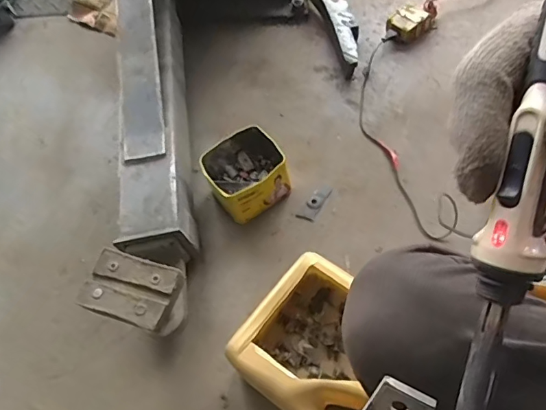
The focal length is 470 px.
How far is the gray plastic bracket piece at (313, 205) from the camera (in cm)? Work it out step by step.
Endpoints: (330, 187), (302, 219)
True size ~ 7.9 cm
Size in the image = sqrt((330 - 302)**2 + (219 - 187)**2) = 43 px
Distance = focal length * true size / size in the image = 470 * 7.9 / 43 = 86.3 cm
